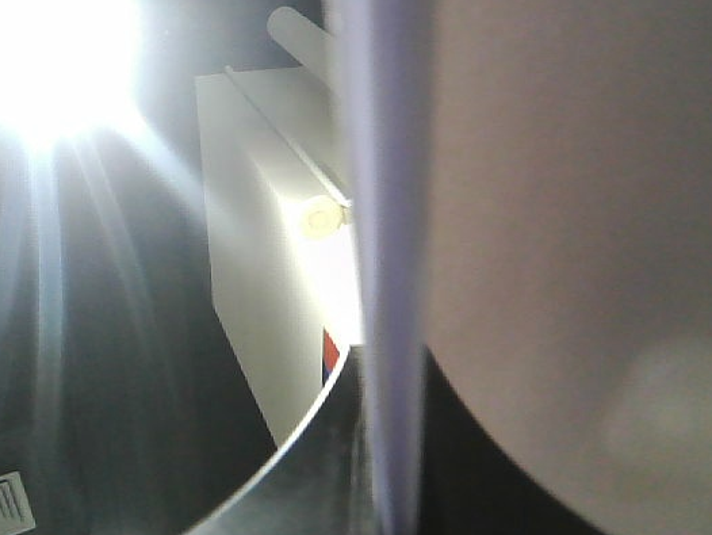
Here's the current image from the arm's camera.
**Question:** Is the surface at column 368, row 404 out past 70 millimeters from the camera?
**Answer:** yes

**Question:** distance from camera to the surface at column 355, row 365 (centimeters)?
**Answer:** around 10.9 centimeters

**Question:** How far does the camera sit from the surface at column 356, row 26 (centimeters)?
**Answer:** around 6.8 centimeters

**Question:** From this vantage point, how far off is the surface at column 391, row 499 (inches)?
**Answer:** around 4.4 inches

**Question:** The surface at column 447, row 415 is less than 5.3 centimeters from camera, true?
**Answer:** no

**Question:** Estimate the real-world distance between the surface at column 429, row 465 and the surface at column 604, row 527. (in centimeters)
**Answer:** around 42.7 centimeters

